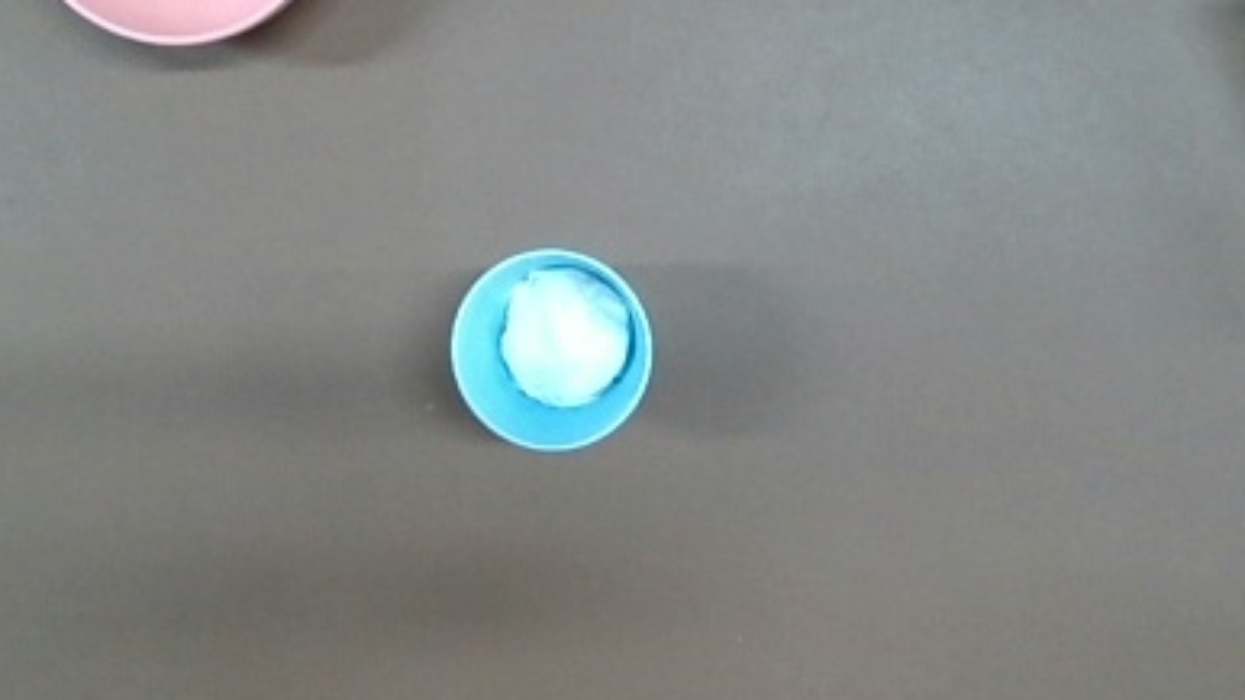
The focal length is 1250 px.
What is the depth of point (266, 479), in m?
0.572
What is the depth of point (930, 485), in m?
0.560
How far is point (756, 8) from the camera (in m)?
0.523
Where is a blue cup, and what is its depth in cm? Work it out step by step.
Pixel: (549, 430)
Endpoints: (551, 250), (551, 450)
Span in pixels = 450 - 250 = 200 px
Real span: about 8.6 cm
Distance = focal length * real span / span in pixels = 1250 * 8.6 / 200 = 53.8 cm
